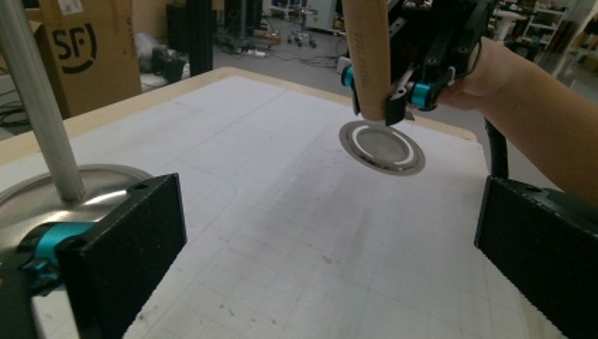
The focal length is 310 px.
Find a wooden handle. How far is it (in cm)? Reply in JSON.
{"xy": [364, 38], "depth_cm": 16.4}
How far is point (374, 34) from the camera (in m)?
0.162
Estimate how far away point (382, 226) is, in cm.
31.7
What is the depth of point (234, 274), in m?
0.244
